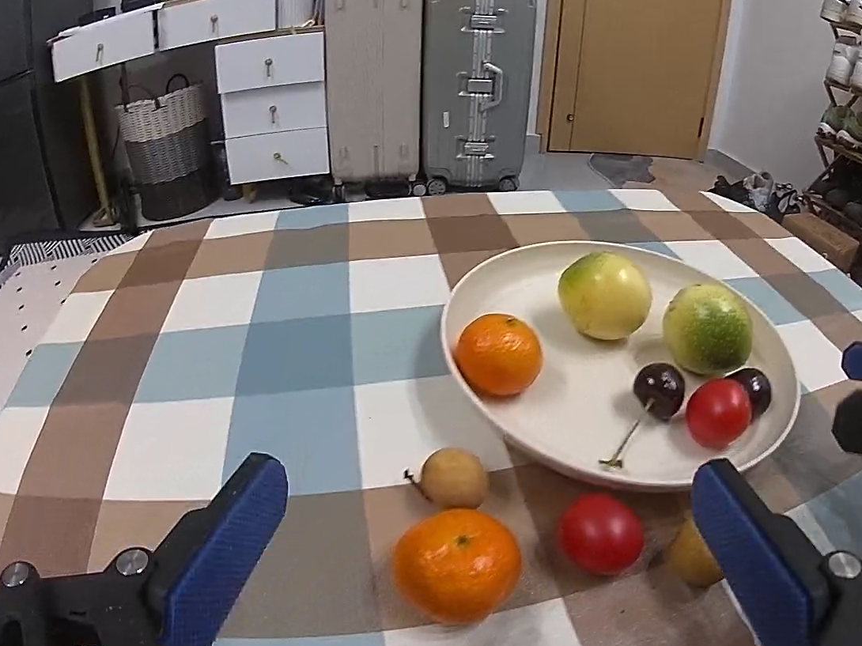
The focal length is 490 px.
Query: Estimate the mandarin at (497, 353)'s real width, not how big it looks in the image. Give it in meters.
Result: 0.046m.
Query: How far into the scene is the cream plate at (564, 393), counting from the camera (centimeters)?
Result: 27.7cm.
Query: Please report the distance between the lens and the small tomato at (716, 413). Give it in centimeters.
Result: 23.2cm.
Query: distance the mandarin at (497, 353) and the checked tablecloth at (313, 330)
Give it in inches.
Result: 5.5in.
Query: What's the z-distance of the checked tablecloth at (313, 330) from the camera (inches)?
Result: 12.4in.
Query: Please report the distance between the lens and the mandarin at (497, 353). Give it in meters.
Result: 0.250m.
